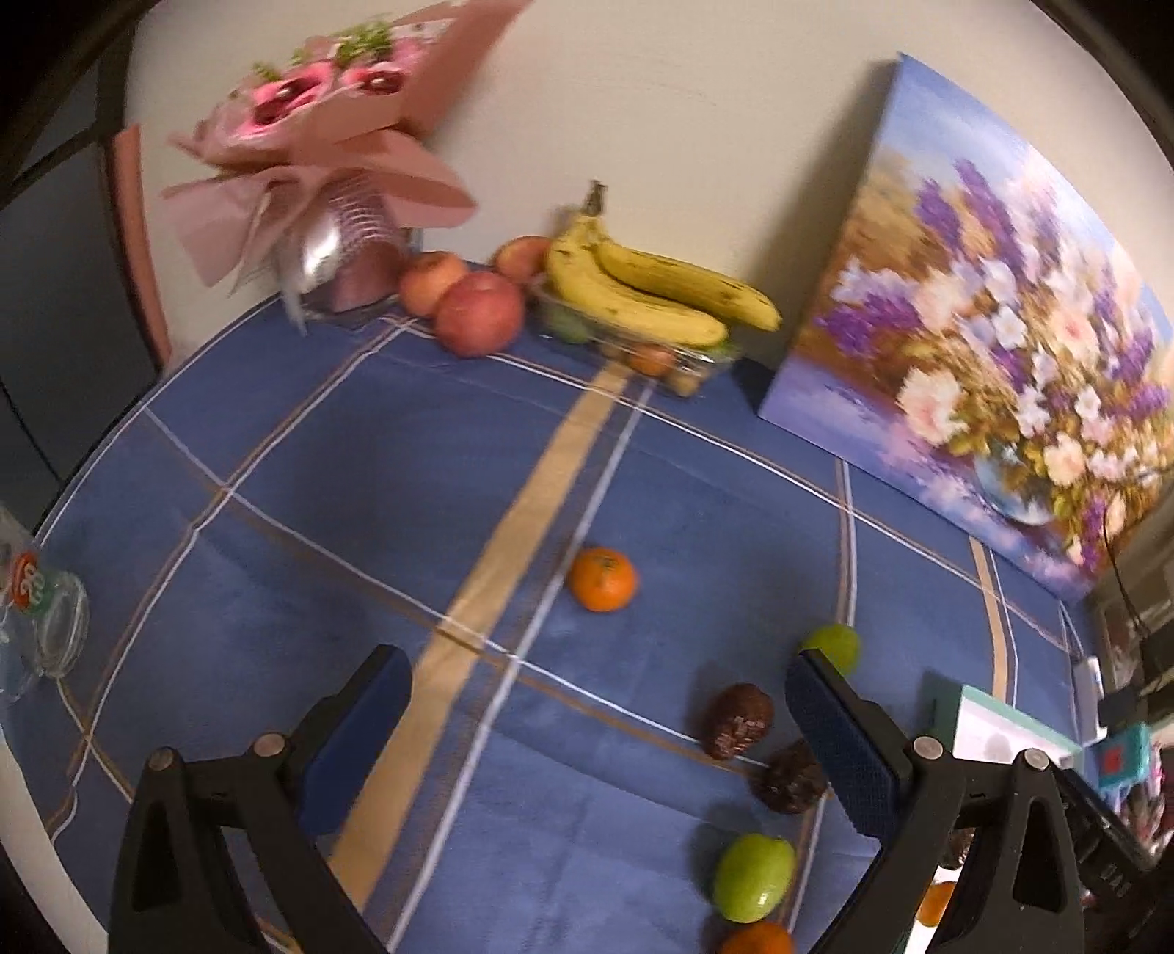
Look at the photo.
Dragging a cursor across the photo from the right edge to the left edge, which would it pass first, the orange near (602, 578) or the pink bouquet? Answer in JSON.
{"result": "the orange"}
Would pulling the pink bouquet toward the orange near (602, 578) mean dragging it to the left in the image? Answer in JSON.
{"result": "no"}
